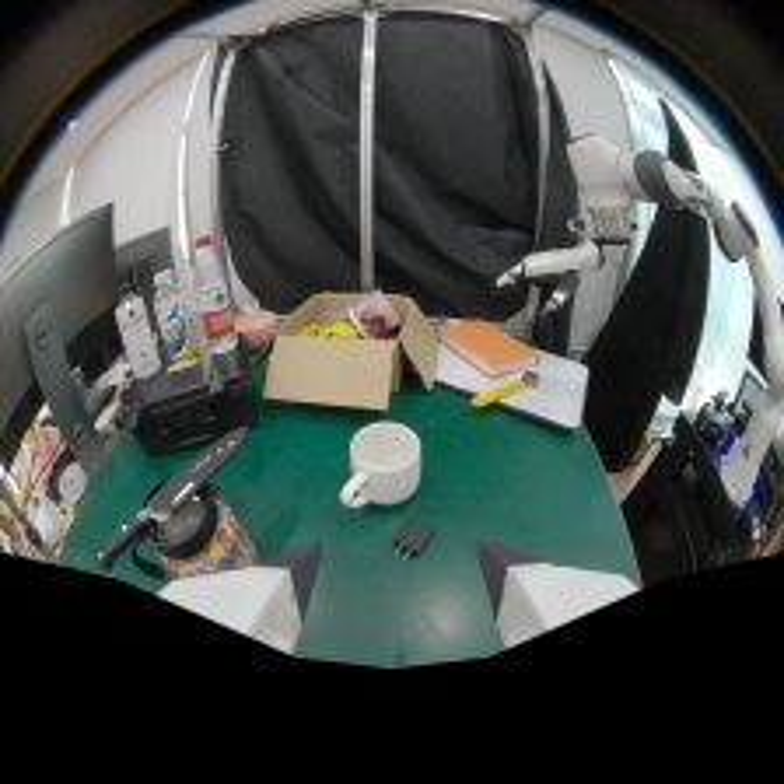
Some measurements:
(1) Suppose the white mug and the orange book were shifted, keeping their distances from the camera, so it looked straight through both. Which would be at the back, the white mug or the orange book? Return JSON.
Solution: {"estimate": "the orange book"}
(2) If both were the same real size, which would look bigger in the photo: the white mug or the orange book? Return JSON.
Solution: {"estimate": "the white mug"}
